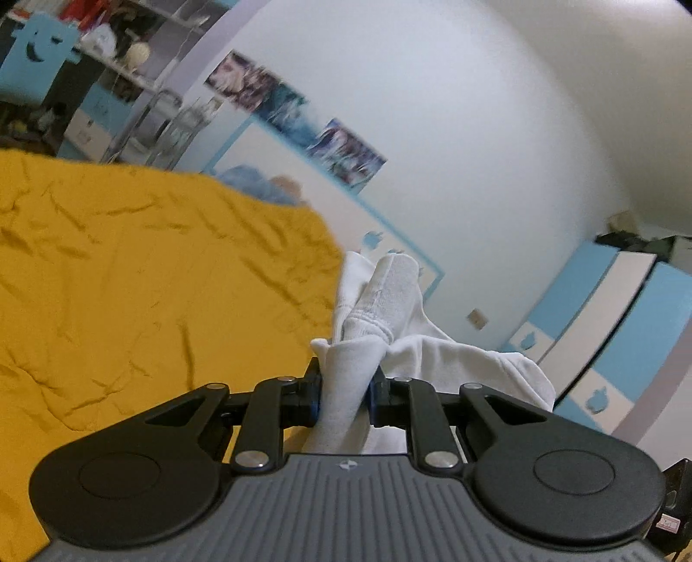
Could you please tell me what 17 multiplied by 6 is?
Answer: 17 multiplied by 6 is 102.
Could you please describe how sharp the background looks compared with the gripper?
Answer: Background is softer and blurrier
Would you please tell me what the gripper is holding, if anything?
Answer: A piece of white cloth
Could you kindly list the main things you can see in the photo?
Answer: Black gripper, fabric, bed, wall pictures, blue-and-white furniture
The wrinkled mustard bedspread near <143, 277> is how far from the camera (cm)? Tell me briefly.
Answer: 49 cm, roughly.
